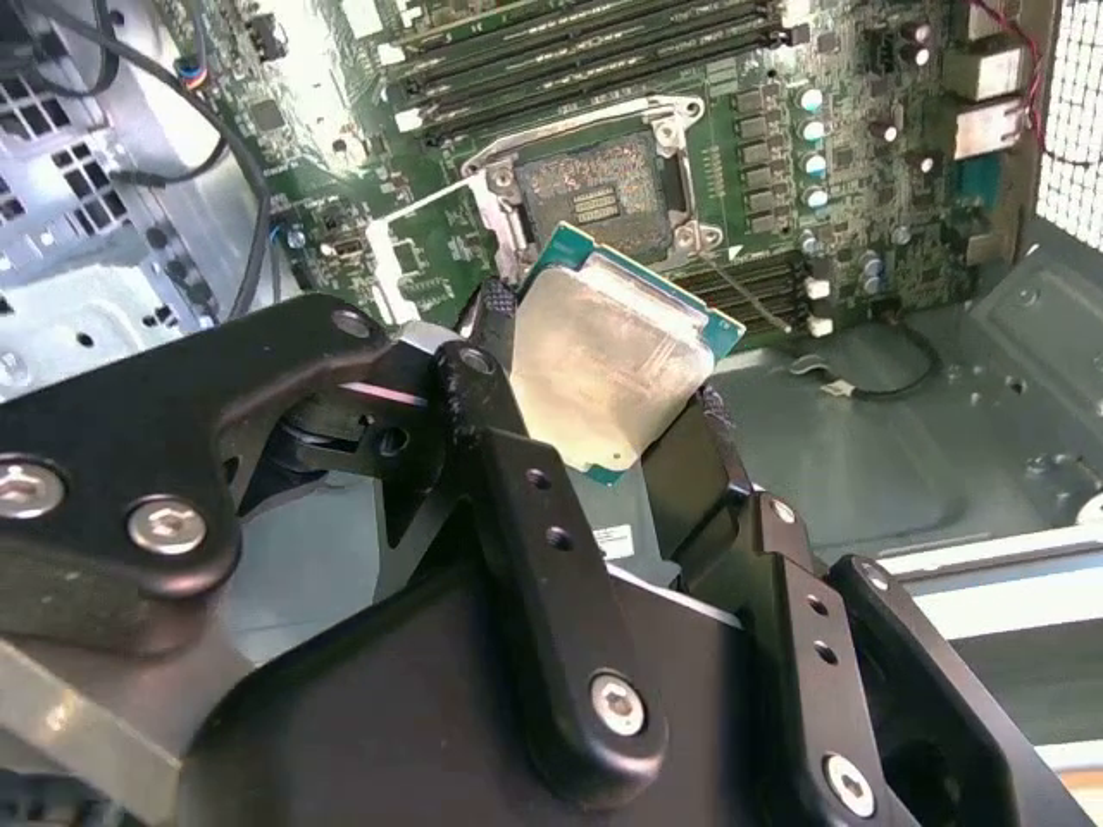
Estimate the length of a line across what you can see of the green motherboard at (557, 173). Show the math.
Physical span: about 30.5 cm
Edge pixels: (266, 173), (998, 173)
Apparent span = 998 - 266 = 732 px
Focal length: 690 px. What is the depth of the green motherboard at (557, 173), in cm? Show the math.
Distance from the camera = focal length * physical span / apparent span = 690 * 30.5 / 732 = 28.8 cm
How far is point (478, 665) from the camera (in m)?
0.067
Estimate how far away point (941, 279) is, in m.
0.315
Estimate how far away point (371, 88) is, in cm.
27.2
